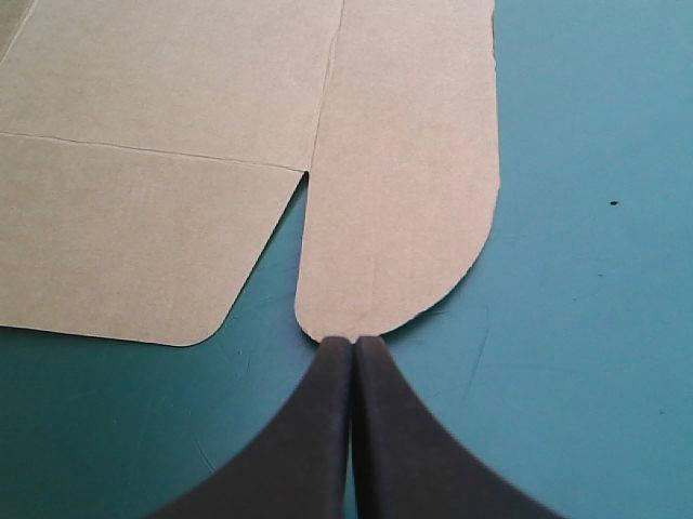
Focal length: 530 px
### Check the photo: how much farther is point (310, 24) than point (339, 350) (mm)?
175 mm.

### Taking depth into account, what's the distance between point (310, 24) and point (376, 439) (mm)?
249 mm.

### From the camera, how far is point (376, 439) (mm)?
79 mm.

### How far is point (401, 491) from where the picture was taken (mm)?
64 mm.

